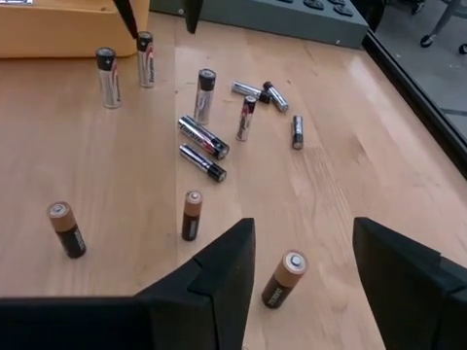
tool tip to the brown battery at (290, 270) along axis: 4 cm
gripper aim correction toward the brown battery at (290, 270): 0 cm left and 5 cm down
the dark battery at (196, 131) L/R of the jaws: left
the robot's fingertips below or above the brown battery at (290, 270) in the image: above
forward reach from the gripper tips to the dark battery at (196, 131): 16 cm
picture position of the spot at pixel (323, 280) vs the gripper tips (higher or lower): lower
